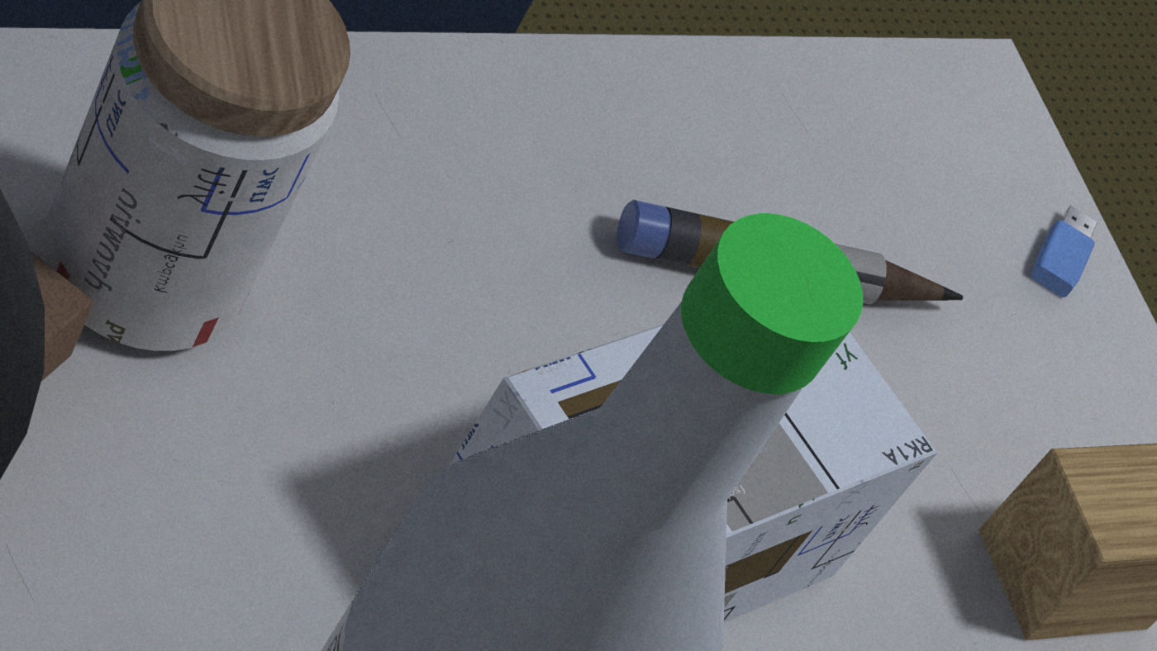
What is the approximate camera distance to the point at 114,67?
2.553 ft

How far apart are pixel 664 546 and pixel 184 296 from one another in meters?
0.289

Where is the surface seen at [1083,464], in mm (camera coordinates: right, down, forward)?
(160, 44, 894)

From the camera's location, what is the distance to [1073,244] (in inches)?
40.21

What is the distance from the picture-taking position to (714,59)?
1019mm

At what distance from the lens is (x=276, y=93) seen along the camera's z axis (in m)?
0.762

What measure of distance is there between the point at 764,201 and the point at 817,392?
0.161 m

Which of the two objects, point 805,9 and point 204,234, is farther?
point 805,9

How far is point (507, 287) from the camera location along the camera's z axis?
91.4cm

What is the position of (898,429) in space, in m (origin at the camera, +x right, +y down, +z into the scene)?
(0.095, 0.031, 0.840)

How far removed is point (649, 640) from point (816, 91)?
48.2cm

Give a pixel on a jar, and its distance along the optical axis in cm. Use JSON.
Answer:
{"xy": [192, 162], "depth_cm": 77.2}

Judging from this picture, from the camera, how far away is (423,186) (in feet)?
3.040

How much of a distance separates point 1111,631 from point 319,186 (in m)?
0.297

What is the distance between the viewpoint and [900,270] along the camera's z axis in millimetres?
967

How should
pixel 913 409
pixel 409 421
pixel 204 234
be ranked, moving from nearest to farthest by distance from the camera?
pixel 204 234 < pixel 409 421 < pixel 913 409

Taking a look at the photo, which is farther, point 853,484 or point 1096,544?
point 1096,544

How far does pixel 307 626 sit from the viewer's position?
0.806 m
